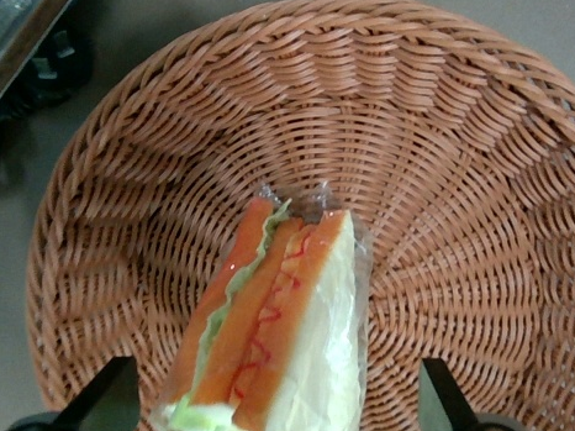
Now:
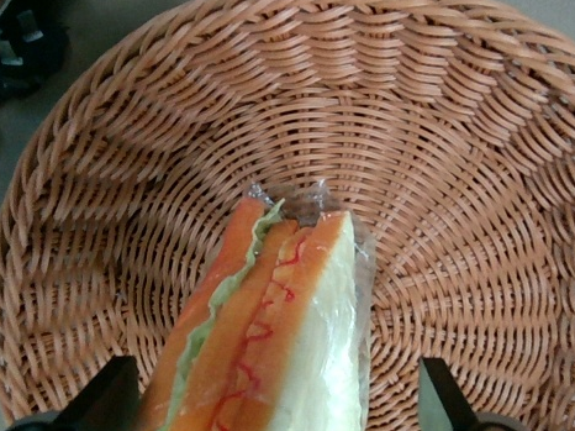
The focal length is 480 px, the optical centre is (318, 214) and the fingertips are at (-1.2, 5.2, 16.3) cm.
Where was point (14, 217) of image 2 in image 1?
[51, 215]
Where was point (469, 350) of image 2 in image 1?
[458, 336]
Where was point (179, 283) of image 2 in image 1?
[196, 275]
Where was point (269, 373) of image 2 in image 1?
[279, 348]
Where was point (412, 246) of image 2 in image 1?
[407, 241]
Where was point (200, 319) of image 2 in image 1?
[218, 303]
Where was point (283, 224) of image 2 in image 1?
[290, 221]
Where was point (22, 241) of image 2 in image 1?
[58, 236]
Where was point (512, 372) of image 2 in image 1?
[498, 357]
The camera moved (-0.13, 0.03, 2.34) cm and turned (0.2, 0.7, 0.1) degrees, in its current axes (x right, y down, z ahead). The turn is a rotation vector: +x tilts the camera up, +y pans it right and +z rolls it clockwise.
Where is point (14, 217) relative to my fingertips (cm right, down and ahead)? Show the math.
In image 1: (51, 215)
Lens distortion: small
With the camera's turn undone = (51, 215) rotated by (-0.2, -0.7, -0.1) degrees = (43, 217)
Shift in x = 43 − 14 = 29 px
Pixels from centre = 43 − 318 = -275 px
Depth = (focal length × move right − pixels from centre × move ahead) ÷ shift = (480 × (-0.13) − (-275) × 2.34) ÷ 29 = (-62.4 − (-643.5)) ÷ 29 = 581.1 ÷ 29 = 20.0 cm
Right of the camera = (x − centre x) × depth ÷ focal length = (14 − 318) × 20.0 ÷ 480 = -12.7 cm
Down from the camera = (y − centre y) × depth ÷ focal length = (217 − 214) × 20.0 ÷ 480 = 0.1 cm
From the fingertips = (right, down, depth) − fingertips = (-12.7, 0.1, 20.0) − (-1.2, 5.2, 16.3) = (-11.5, -5.1, 3.7) cm
Would the fingertips close on that exact spot? no
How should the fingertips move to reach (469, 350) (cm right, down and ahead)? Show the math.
In image 1: (458, 336)
Lens distortion: small
With the camera's turn undone = (458, 336) rotated by (-0.2, -0.7, -0.1) degrees = (452, 337)
Shift in x = 452 − 469 = -17 px
Pixels from centre = 452 − 318 = 134 px
Depth = (focal length × move right − pixels from centre × move ahead) ÷ shift = (480 × (-0.13) − 134 × 2.34) ÷ (-17) = (-62.4 − 313.56) ÷ (-17) = -375.96 ÷ (-17) = 22.1 cm
Right of the camera = (x − centre x) × depth ÷ focal length = (469 − 318) × 22.1 ÷ 480 = 7.0 cm
Down from the camera = (y − centre y) × depth ÷ focal length = (350 − 214) × 22.1 ÷ 480 = 6.3 cm
From the fingertips = (right, down, depth) − fingertips = (7.0, 6.3, 22.1) − (-1.2, 5.2, 16.3) = (8.2, 1.1, 5.8) cm
Would the fingertips close on that exact spot? no
